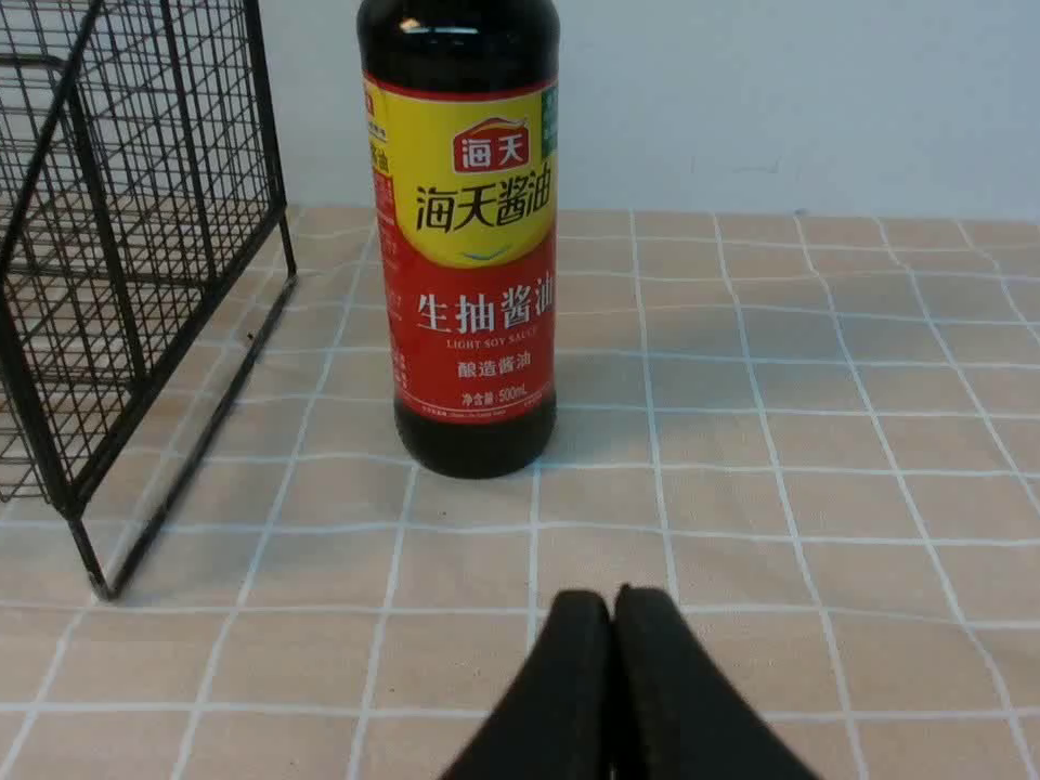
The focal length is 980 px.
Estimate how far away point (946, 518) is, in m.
0.37
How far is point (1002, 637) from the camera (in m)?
0.32
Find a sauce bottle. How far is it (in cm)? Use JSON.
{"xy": [466, 272], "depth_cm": 31.2}
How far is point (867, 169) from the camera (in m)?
0.57
